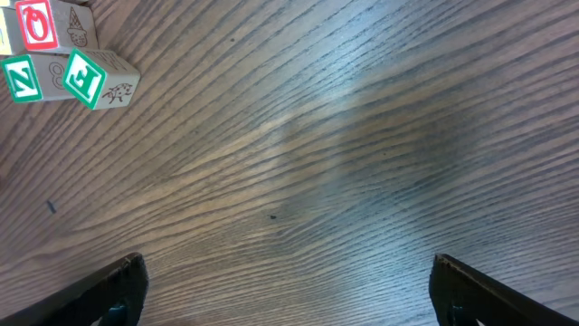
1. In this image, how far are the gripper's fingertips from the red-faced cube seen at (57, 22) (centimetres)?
21.2
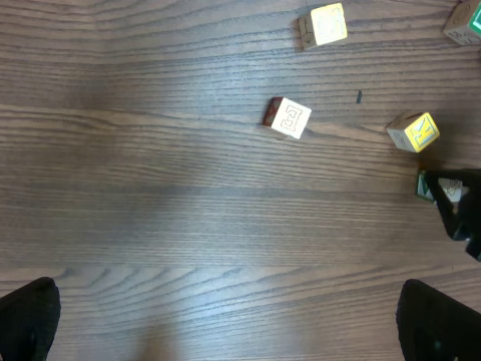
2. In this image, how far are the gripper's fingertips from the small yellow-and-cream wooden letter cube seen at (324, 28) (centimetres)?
26.8
